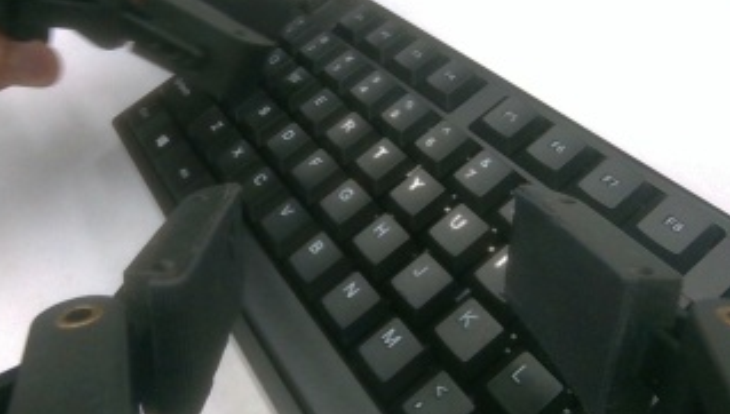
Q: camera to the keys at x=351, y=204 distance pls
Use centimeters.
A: About 16.4 centimeters.
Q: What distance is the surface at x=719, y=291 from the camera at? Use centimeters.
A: About 13.0 centimeters.
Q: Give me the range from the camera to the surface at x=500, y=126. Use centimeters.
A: About 16.6 centimeters.
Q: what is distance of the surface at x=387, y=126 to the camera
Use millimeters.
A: About 178 millimeters.
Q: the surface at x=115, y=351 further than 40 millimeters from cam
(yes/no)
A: Yes.
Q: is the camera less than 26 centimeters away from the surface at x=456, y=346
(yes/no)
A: Yes.
